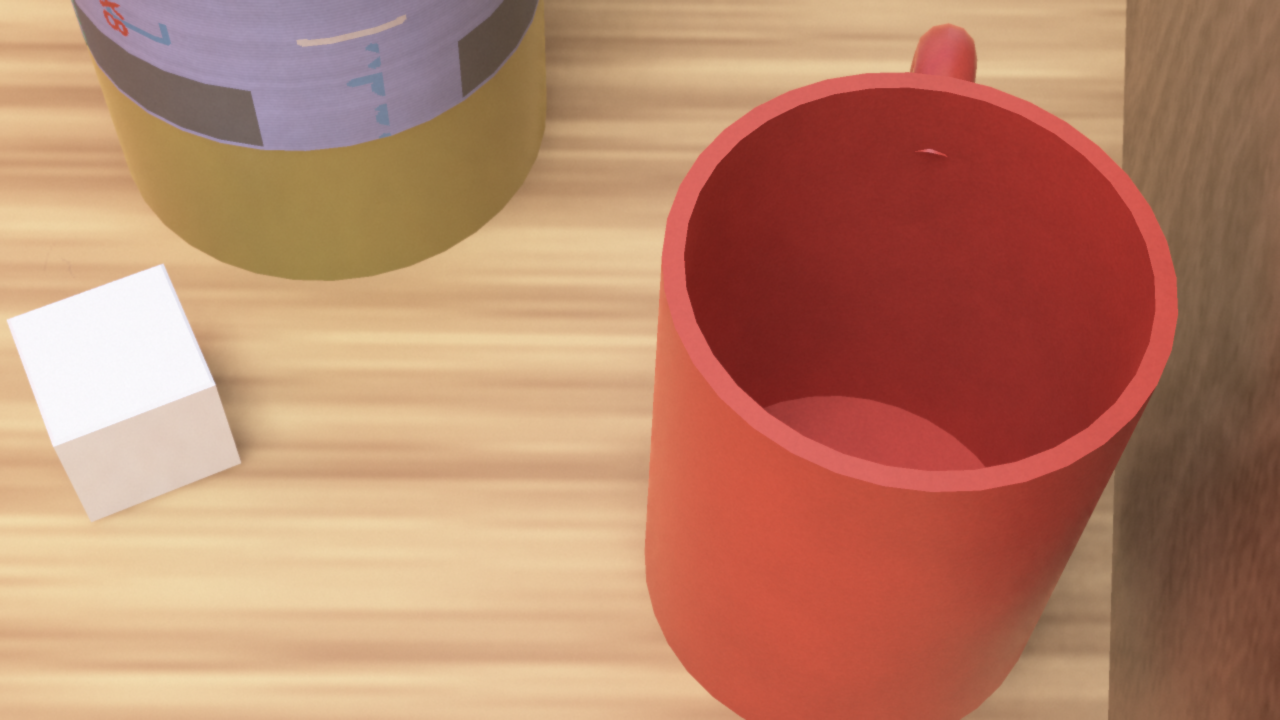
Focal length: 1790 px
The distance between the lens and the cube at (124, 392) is 30.3 centimetres.
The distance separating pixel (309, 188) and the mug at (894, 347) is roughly 11.0 centimetres.
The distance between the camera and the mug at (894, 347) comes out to 31.8 centimetres.
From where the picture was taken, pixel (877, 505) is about 23.0 centimetres away.
